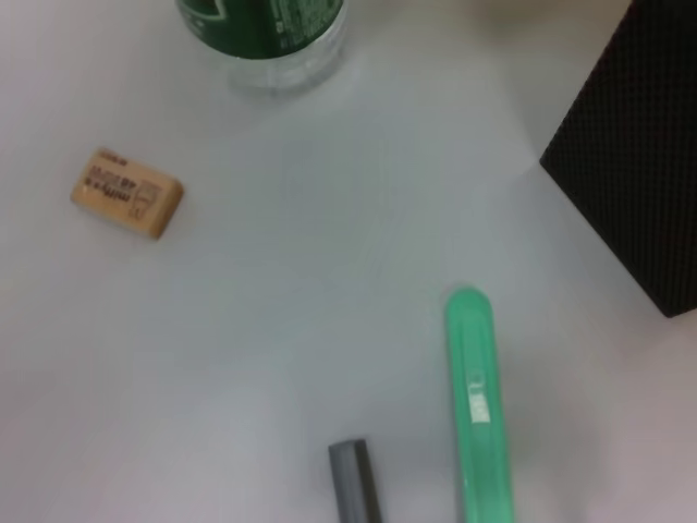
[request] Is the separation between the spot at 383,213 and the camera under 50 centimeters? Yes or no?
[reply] yes
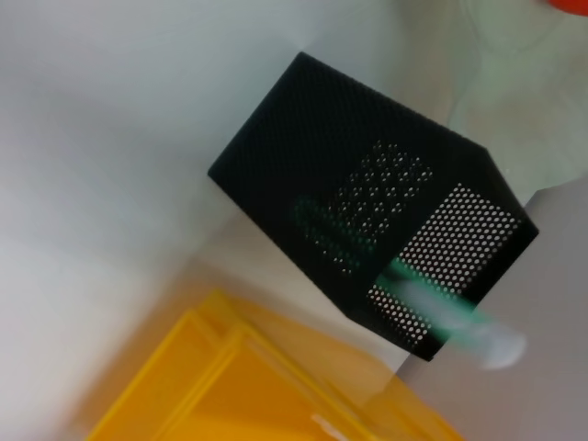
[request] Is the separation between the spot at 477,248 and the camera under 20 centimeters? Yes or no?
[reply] no
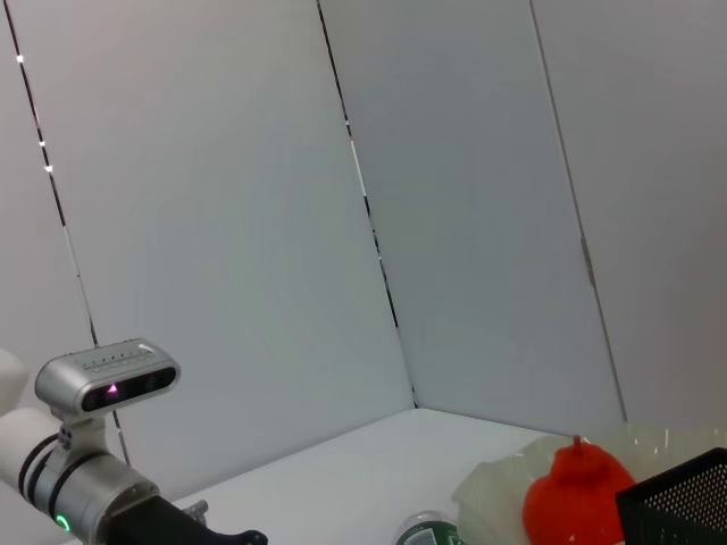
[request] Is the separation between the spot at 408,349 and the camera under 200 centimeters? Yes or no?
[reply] yes
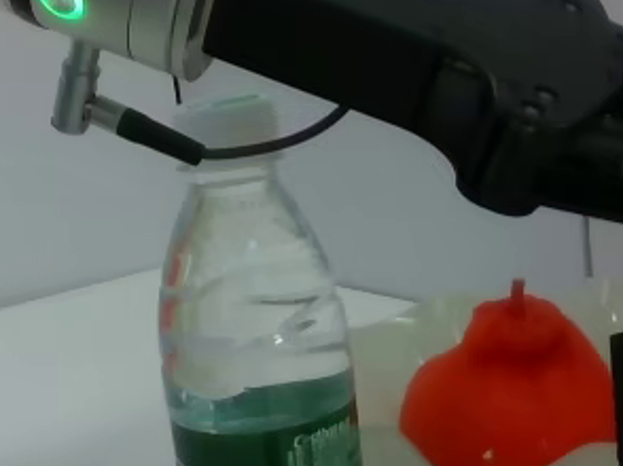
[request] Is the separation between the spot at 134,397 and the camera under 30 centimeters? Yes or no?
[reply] no
